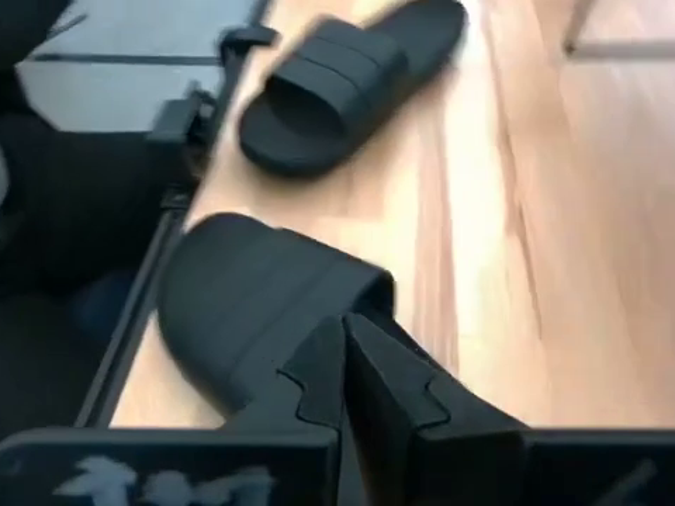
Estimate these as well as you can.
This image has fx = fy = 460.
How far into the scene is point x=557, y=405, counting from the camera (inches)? About 9.5 in.
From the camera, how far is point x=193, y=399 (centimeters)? I'd say 24.5 cm.
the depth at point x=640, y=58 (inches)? Maybe 16.0 in.
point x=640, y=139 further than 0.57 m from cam no
